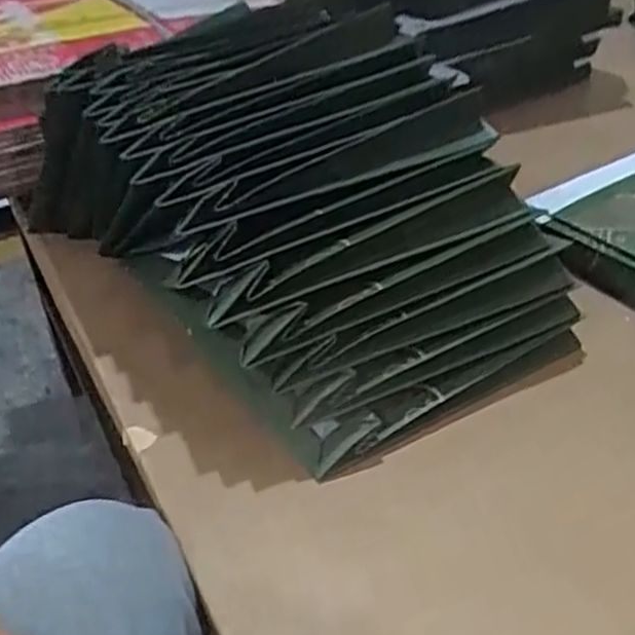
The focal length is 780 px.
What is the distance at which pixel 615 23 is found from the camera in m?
1.04

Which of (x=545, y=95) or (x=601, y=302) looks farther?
(x=545, y=95)

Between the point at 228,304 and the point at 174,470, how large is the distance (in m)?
0.13

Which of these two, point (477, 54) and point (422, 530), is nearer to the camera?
point (422, 530)

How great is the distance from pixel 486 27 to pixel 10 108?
20.54 inches

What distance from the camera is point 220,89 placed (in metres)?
0.57

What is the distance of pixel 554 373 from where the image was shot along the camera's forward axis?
626mm

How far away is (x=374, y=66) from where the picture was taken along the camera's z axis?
23.62 inches

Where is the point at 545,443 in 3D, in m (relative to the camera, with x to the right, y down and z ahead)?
(0.166, 0.092, 0.568)

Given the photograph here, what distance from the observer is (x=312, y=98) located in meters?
0.58

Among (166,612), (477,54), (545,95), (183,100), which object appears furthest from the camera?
(545,95)

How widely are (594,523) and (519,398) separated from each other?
0.11 m

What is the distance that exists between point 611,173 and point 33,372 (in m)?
1.19

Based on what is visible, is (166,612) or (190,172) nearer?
(166,612)

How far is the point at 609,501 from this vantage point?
0.54 m

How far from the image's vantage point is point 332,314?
0.53 m

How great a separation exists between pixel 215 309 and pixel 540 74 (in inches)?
27.20

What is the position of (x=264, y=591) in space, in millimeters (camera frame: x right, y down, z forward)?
(-33, 173, 490)

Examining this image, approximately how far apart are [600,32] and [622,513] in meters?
0.74

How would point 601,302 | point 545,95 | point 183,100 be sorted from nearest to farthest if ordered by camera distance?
point 183,100 < point 601,302 < point 545,95

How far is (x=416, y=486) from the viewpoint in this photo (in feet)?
1.78

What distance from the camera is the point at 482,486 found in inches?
21.51

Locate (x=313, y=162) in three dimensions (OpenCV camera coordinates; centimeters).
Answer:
(-0.3, -11.0, 55.6)
